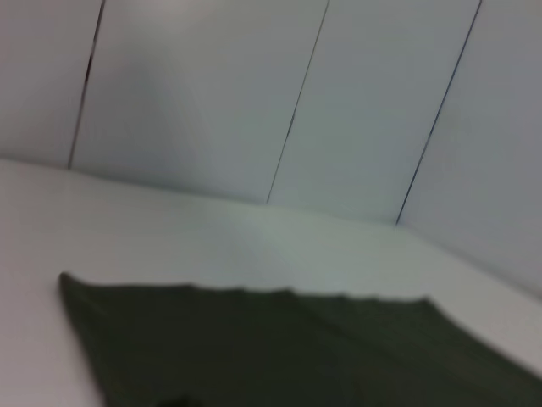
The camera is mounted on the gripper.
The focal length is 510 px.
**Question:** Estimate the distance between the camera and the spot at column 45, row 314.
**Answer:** 44.3 centimeters.

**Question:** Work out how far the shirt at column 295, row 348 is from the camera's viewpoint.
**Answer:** 51.0 centimeters.

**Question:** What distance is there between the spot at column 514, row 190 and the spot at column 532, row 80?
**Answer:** 21.8 centimeters.

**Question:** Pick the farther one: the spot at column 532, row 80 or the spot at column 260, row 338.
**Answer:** The spot at column 532, row 80.

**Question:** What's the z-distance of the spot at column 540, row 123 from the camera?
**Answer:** 101.0 centimeters.

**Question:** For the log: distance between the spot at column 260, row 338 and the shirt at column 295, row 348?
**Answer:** 3.7 centimeters.

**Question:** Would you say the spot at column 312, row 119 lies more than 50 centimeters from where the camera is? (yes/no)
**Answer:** Yes.

